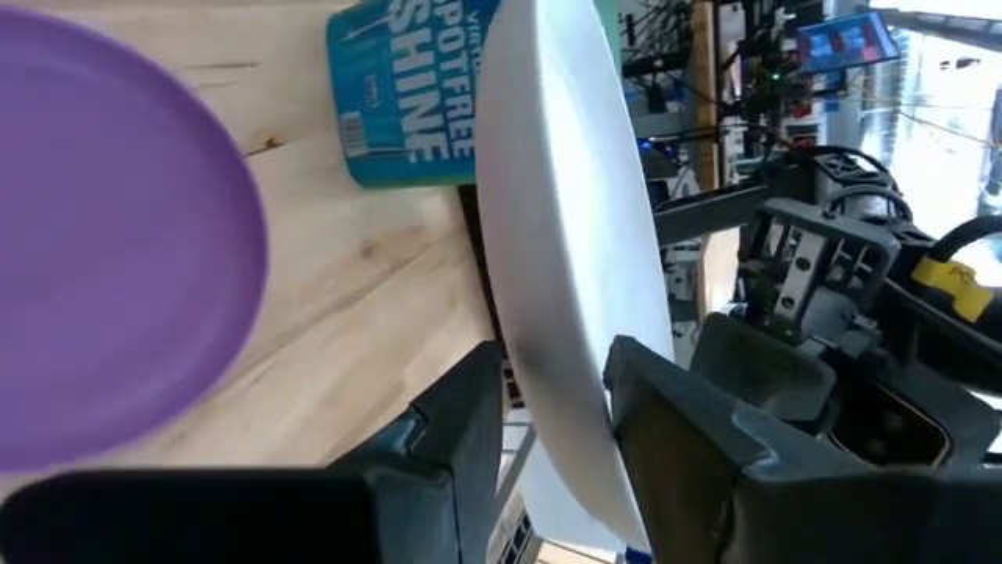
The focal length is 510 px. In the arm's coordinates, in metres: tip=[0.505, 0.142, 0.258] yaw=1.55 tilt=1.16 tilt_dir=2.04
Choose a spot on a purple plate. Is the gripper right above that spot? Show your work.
Purple plate: pixel (133, 240)
Spot straight below the gripper: (6, 348)
Gap right in the picture ≈ 0.043 m
Gap up in the picture ≈ 0.055 m
Picture right, in the arm's axes = (cos(yaw), sin(yaw)) = (cos(1.55), sin(1.55)) = (0.021, 1.000)
Picture up, in the arm's axes = (-sin(yaw), cos(yaw)) = (-1.000, 0.021)
Move = gap right × picture right + gap up × picture up = 0.043 × (0.021, 1.000) + 0.055 × (-1.000, 0.021) = (-0.054, 0.044) m
Target = tip + move = (0.505, 0.142) + (-0.054, 0.044) = (0.451, 0.186) m
Distance to move = √((-0.054)² + 0.044²) = 0.070 m
Lined up (within 0.02 m)? 0.070 ≥ 0.02, so no
